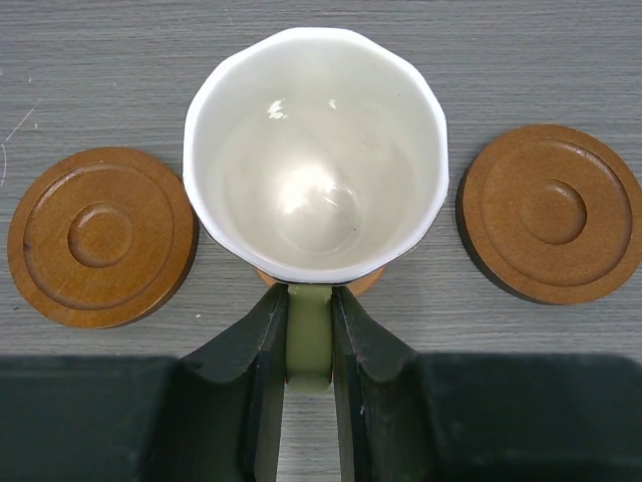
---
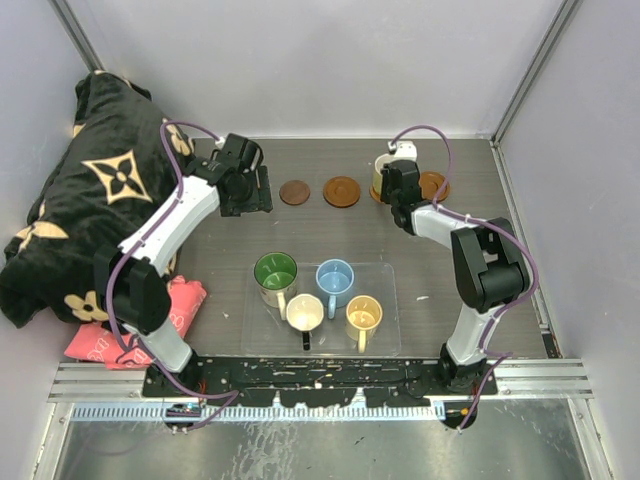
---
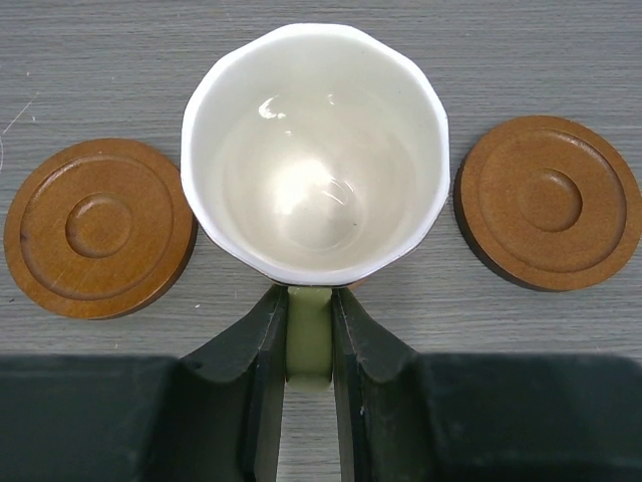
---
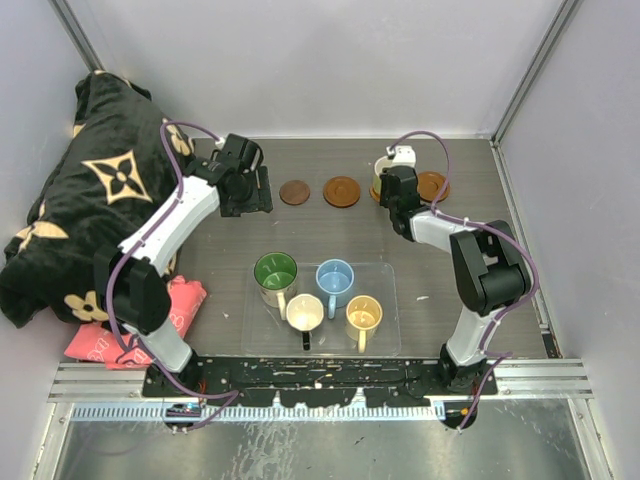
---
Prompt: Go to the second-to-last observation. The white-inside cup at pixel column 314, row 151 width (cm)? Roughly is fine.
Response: About 8 centimeters across.

